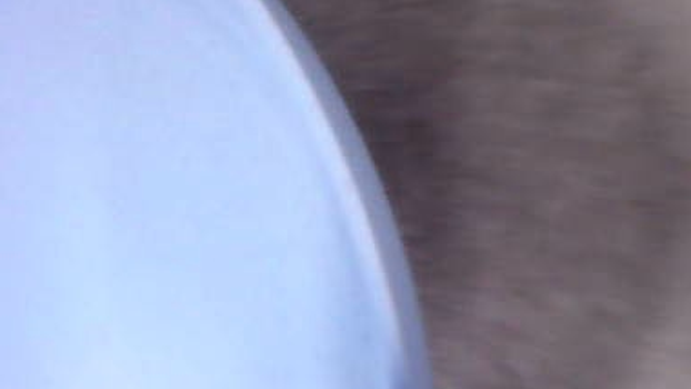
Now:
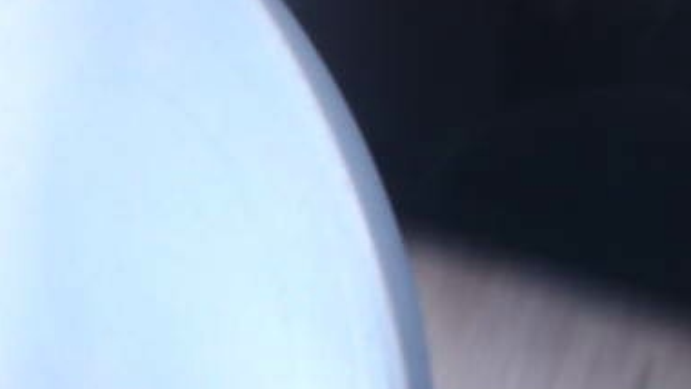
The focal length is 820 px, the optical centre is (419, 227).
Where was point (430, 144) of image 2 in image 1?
out of view
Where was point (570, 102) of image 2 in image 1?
out of view
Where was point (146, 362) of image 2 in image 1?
out of view
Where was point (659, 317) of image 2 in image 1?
out of view
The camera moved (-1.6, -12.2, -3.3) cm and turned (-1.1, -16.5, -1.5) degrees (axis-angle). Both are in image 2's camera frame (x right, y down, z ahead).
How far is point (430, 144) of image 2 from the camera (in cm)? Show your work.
Match in image 1: out of view, so can't triangulate
Estimated depth: about 25.5 cm
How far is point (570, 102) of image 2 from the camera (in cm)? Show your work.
Match in image 1: out of view, so can't triangulate
Estimated depth: about 22.8 cm
